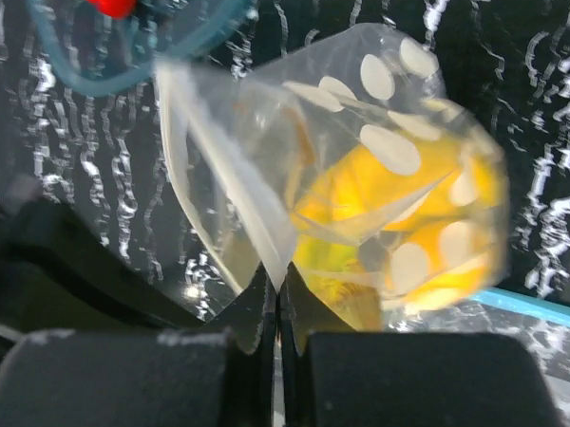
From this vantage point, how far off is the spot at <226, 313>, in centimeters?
Approx. 9.0 centimeters

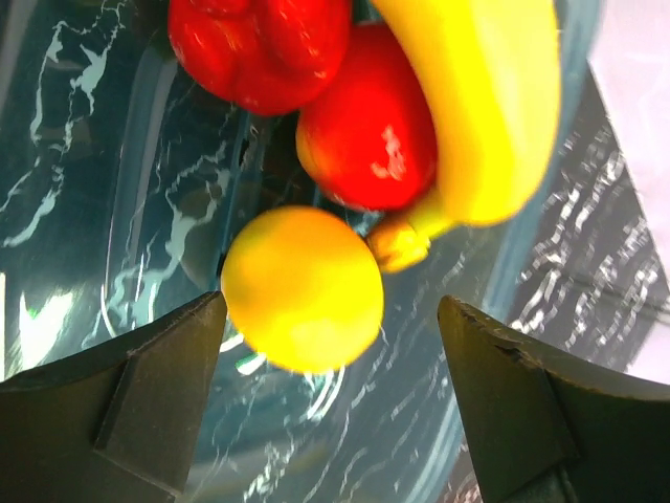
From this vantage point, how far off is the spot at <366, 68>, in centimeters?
Approx. 14.8 centimeters

